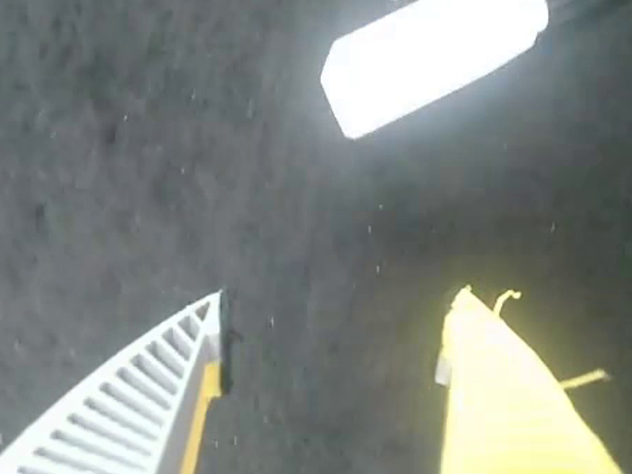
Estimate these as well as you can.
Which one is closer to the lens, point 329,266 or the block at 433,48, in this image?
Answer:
The block at 433,48
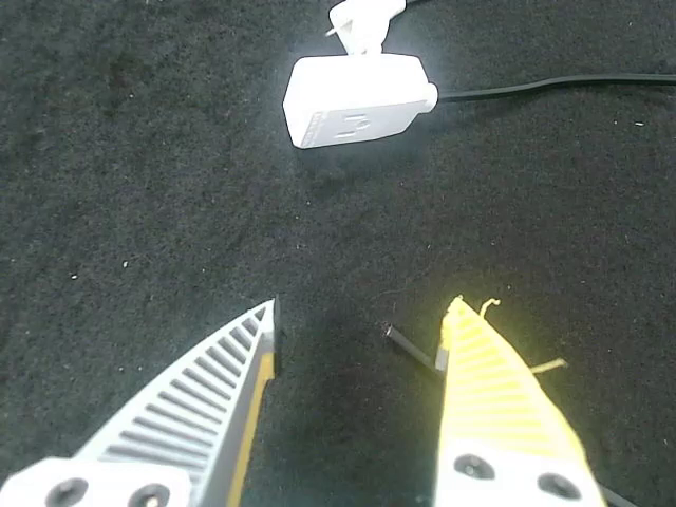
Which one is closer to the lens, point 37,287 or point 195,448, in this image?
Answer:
Point 195,448
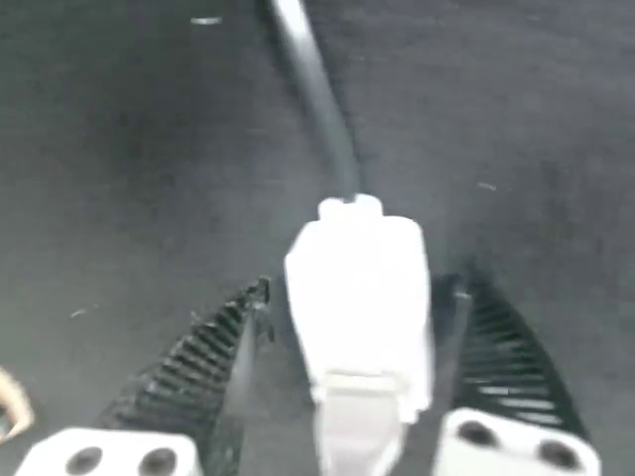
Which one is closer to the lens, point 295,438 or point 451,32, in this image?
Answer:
Point 451,32
